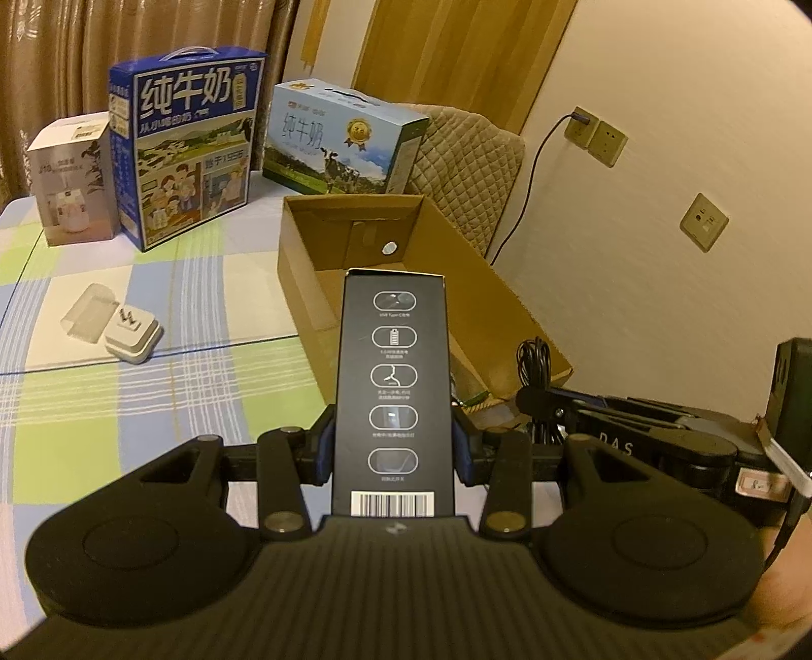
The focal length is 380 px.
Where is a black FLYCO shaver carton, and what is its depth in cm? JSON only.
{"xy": [393, 376], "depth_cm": 13.5}
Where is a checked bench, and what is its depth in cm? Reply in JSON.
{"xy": [101, 386], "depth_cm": 33.0}
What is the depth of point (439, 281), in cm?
15.6
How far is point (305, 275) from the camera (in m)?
0.388
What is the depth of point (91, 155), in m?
0.365
